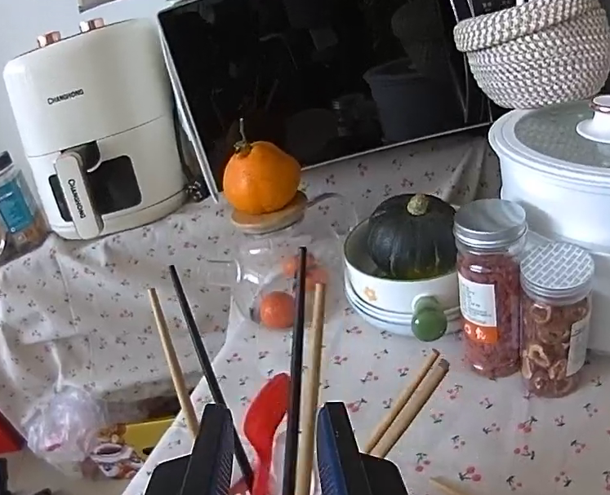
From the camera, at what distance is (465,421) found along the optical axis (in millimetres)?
382

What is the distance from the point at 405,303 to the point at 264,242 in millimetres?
160

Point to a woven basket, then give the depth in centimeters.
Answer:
(536, 44), 40.3 centimeters

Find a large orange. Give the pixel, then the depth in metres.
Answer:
(262, 178), 0.490 metres

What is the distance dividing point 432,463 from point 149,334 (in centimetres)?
49.2

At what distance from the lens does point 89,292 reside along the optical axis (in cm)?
68.6

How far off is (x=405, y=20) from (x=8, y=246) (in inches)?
25.69

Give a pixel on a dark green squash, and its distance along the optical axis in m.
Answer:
(405,240), 0.471 m

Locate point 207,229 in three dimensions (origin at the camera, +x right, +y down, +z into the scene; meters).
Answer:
(-0.135, -0.026, 0.688)

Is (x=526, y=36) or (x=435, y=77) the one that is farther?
(x=435, y=77)

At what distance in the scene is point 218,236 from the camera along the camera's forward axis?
694 mm

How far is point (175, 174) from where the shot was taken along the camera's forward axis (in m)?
0.70

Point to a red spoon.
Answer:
(266, 419)

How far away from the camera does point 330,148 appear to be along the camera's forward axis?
62.7 centimetres

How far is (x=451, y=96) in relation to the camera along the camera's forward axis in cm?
61.3

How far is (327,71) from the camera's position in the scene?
0.58 metres

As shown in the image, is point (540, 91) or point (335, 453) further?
point (540, 91)

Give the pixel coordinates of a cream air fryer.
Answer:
(95, 125)

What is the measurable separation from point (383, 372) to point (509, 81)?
30.7 centimetres

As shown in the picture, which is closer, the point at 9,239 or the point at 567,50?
the point at 567,50

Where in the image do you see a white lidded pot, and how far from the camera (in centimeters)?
[609,223], 32.4 centimeters

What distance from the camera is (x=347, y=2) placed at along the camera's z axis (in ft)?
1.77

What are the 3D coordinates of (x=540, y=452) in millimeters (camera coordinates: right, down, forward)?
(184, 152, 333)
